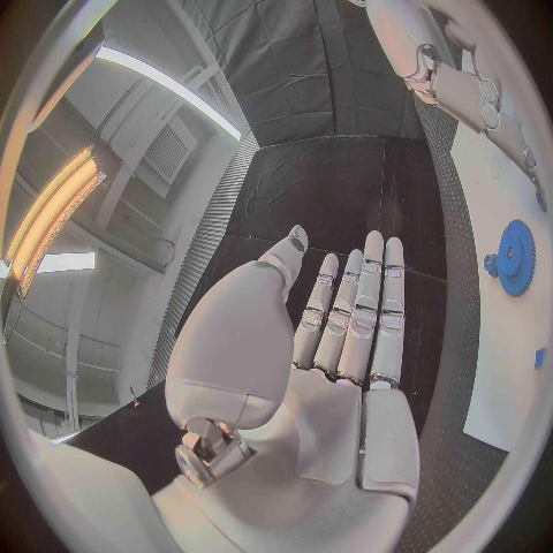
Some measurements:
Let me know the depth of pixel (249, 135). It's roughly 165.3 centimetres from the lens.
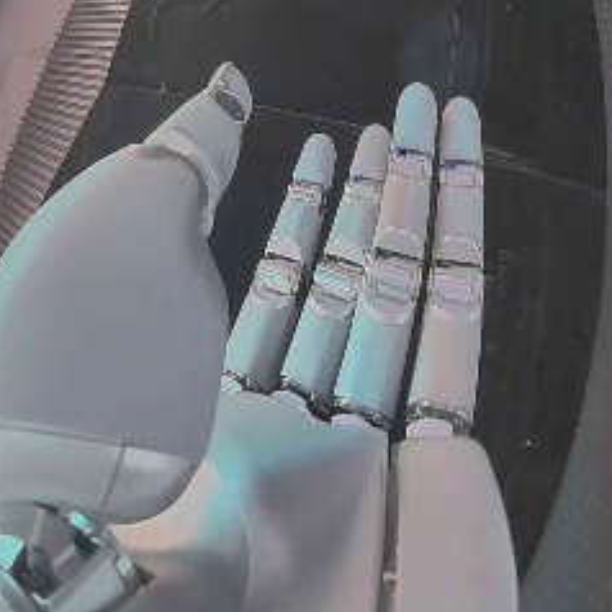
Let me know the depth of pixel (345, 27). It's roughly 75.5 centimetres from the lens.
